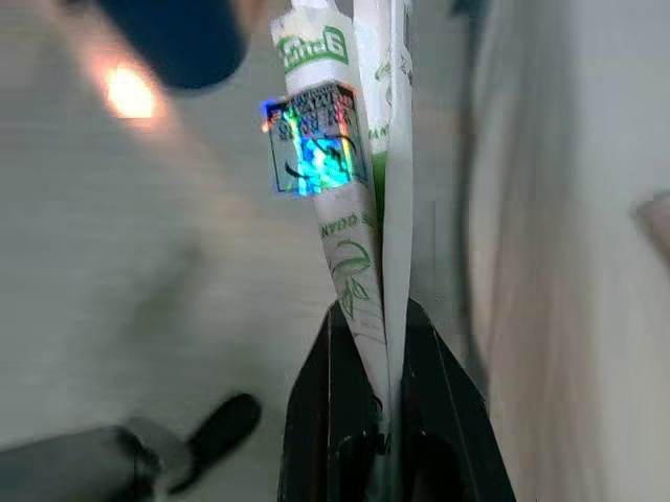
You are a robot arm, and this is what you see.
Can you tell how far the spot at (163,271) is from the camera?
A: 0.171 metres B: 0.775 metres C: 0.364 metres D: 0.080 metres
B
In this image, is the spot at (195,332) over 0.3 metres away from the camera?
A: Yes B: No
A
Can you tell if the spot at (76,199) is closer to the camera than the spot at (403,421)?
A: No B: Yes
A
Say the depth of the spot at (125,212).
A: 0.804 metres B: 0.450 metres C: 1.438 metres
A
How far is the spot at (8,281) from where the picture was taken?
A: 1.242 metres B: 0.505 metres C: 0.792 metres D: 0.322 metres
C
